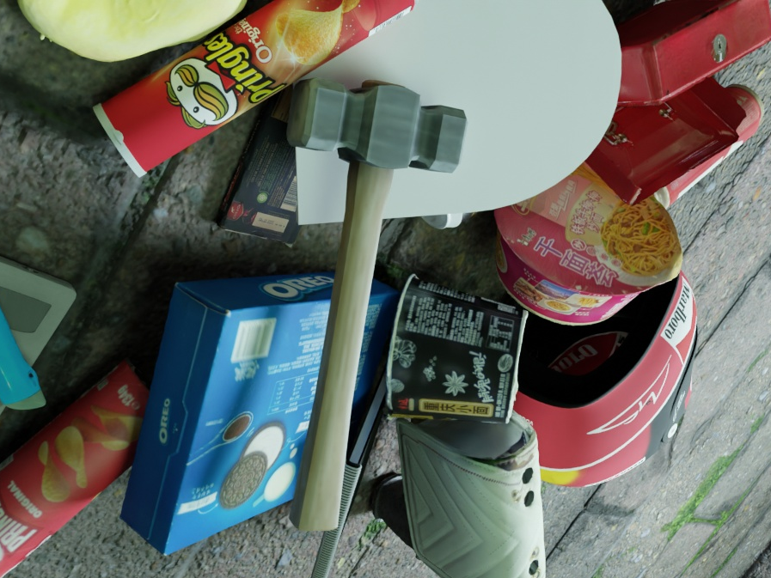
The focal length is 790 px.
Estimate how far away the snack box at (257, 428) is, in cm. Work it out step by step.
Edge pixels: (234, 278), (168, 555)
Physical size: about 23.4 cm
Size in the image = sqrt((234 - 168)^2 + (555 - 278)^2) = 285 px
Depth = focal length * physical size / size in the image = 790 * 23.4 / 285 = 64.9 cm
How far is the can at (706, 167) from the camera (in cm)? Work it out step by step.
Edge pixels: (713, 80), (667, 209)
Physical size: about 15.3 cm
Size in the image = sqrt((713 - 667)^2 + (209 - 80)^2) = 137 px
Depth = focal length * physical size / size in the image = 790 * 15.3 / 137 = 88.2 cm
